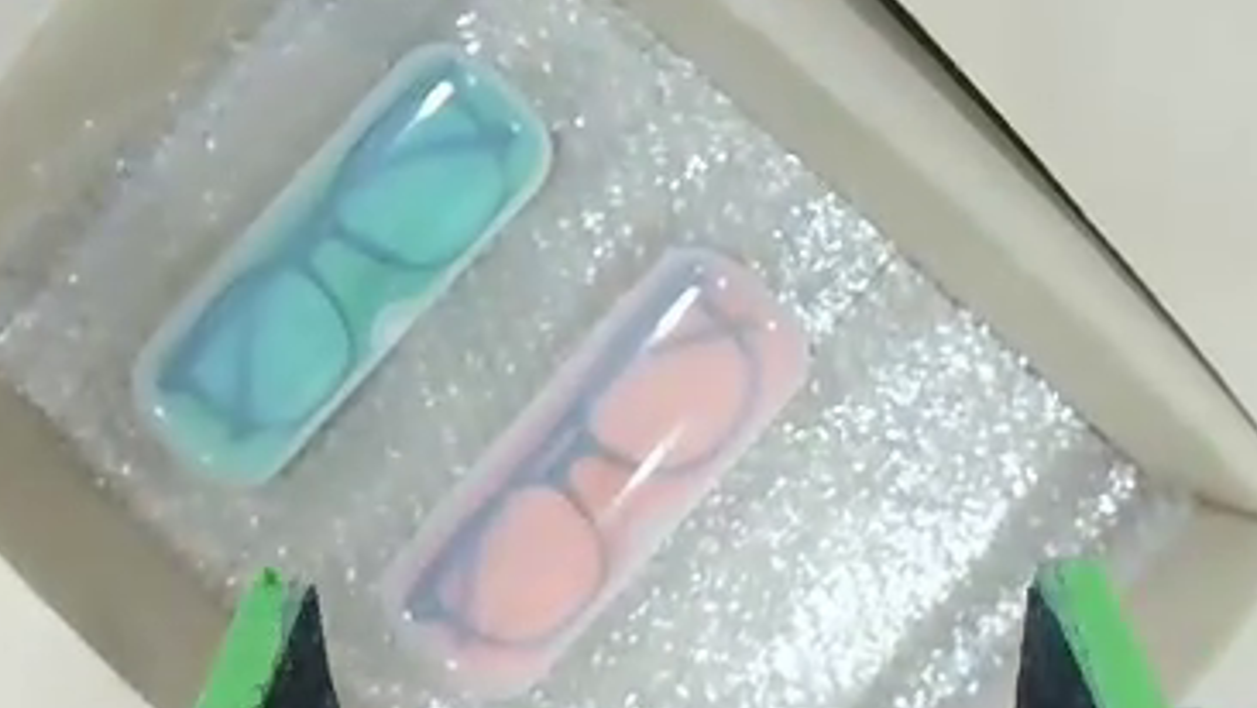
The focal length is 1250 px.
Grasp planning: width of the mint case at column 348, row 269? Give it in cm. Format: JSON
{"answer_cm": 6.4}

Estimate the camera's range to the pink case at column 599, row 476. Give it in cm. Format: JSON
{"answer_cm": 41.4}

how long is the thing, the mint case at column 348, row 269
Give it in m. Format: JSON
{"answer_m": 0.174}

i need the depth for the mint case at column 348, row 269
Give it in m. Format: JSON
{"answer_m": 0.417}

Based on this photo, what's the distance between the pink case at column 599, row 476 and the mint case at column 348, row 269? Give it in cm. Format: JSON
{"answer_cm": 11.0}

